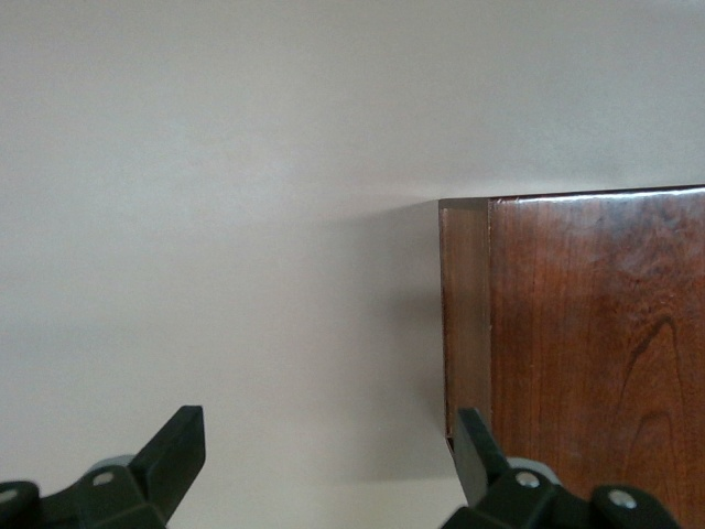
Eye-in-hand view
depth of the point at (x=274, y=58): 0.55 metres
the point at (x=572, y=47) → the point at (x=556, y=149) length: 0.13 metres
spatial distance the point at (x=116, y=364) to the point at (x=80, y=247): 0.17 metres
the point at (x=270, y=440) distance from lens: 0.62 metres
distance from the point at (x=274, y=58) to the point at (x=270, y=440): 0.53 metres
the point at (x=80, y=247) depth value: 0.58 metres
